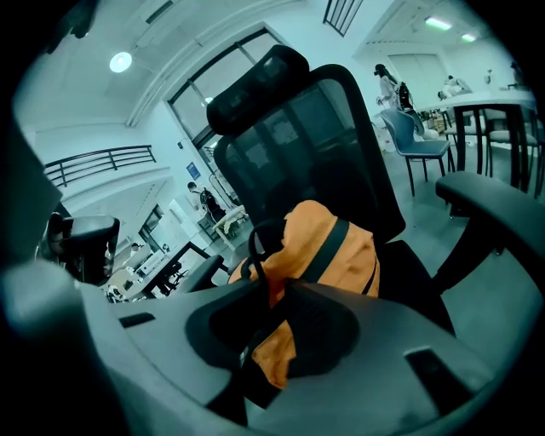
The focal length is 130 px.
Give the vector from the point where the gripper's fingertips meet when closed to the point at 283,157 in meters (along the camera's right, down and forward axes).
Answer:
(0.036, -0.224, 0.250)

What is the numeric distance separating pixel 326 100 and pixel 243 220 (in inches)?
130.60

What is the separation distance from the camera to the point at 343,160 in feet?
0.963

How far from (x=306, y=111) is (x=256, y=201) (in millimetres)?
309

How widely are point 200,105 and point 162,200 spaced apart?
10.335 feet

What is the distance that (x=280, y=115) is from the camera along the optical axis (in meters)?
0.322

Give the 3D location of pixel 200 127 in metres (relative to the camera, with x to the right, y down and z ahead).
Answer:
(-1.957, -2.379, 2.800)

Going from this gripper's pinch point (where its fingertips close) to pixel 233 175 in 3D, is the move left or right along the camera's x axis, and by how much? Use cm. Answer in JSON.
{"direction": "left", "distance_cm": 13.3}

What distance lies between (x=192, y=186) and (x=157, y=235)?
3777 mm

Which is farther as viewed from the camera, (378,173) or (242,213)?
(242,213)

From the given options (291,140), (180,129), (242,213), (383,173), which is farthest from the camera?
(180,129)

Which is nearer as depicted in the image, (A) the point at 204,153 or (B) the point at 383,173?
(B) the point at 383,173

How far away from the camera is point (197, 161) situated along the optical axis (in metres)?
2.888

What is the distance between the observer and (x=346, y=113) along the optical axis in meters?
0.252

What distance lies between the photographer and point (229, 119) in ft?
1.149

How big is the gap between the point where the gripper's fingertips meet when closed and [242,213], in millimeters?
959

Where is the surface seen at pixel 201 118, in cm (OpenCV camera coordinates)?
(-192.3, -259.3, 270.4)

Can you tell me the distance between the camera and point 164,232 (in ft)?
11.533

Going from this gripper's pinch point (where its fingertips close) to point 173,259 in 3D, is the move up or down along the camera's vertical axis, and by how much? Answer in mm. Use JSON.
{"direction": "down", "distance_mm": 213}

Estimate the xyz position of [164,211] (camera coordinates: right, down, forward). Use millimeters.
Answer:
(-3707, -135, 3643)

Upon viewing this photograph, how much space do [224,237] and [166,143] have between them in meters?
3.795

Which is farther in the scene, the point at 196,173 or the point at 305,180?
the point at 196,173

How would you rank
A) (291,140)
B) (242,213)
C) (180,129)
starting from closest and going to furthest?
(291,140)
(242,213)
(180,129)

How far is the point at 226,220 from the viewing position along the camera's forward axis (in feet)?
3.331

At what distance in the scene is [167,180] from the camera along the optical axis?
3.126 metres

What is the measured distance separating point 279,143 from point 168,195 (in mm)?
4494

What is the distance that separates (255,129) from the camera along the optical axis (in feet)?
1.187
